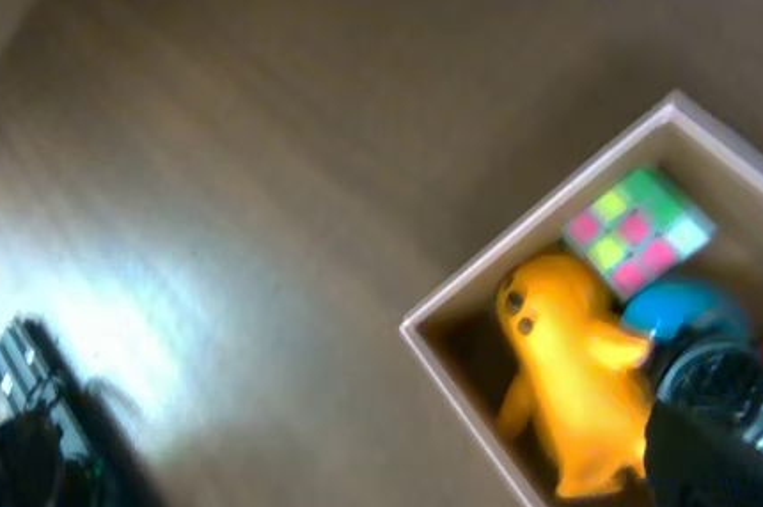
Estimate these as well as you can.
### In this wrist-cam shot, is the multicoloured puzzle cube near [639, 231] on the left or the right side of the fingers?
[A] right
[B] left
A

### From the camera, how far is the multicoloured puzzle cube near [639, 231]?
[A] 19.2 cm
[B] 32.9 cm
[C] 56.3 cm
[D] 11.2 cm
B

